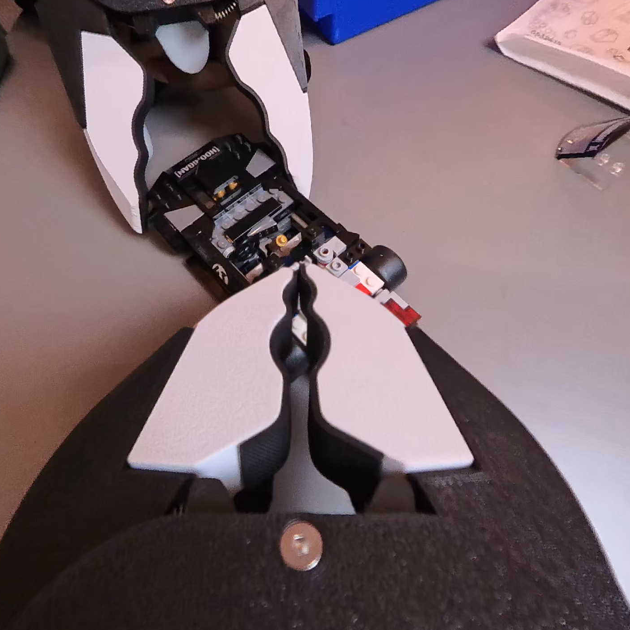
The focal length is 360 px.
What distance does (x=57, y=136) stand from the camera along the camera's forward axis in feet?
0.794

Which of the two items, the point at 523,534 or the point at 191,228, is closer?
the point at 523,534

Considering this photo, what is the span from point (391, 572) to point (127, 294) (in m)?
0.194

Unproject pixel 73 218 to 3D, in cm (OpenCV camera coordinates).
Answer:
(-15.3, -6.2, 21.7)

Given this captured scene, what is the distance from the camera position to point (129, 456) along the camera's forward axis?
0.065 m

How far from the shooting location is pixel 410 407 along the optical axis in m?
0.076

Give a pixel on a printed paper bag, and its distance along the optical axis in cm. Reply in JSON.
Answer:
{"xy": [623, 50], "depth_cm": 24.6}

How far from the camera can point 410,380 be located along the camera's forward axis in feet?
0.271

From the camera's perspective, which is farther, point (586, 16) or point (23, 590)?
point (586, 16)

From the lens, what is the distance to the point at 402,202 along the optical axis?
0.214m

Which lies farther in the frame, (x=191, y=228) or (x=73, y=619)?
(x=191, y=228)

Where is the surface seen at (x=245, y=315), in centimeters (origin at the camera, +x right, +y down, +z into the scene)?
(-2.0, 0.0, 10.0)

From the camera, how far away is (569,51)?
0.229 metres

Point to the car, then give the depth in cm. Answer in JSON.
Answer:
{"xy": [239, 231], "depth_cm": 17.7}

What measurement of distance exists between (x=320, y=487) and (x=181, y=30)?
23.1 centimetres

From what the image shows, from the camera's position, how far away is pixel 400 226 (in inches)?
8.20

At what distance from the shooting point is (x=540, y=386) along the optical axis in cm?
17.6

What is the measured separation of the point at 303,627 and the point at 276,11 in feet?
0.696

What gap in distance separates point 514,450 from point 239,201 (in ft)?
0.527
